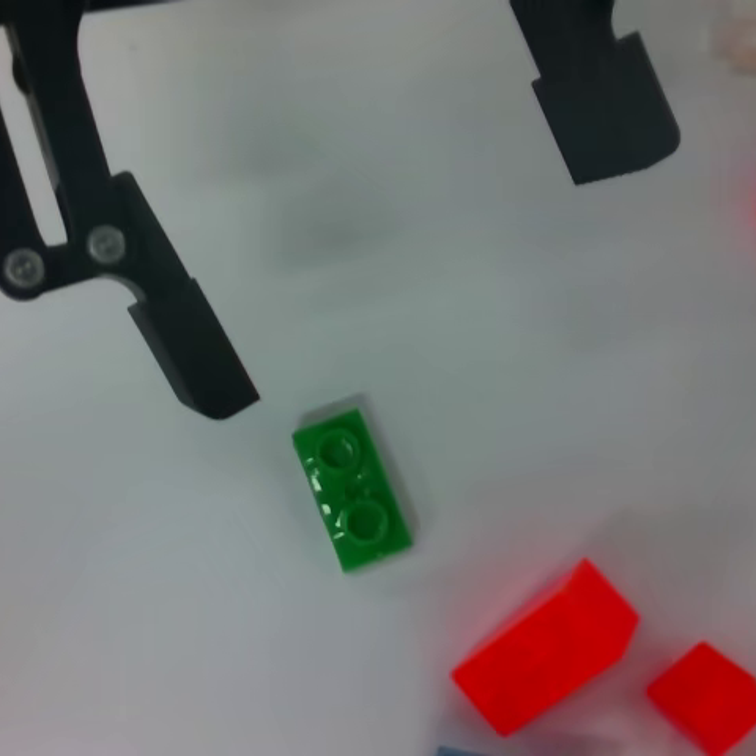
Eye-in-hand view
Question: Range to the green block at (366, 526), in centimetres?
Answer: ~19.8 centimetres

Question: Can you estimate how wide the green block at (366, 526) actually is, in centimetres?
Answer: ~1.6 centimetres

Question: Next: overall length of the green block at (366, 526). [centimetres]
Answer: ~3.1 centimetres

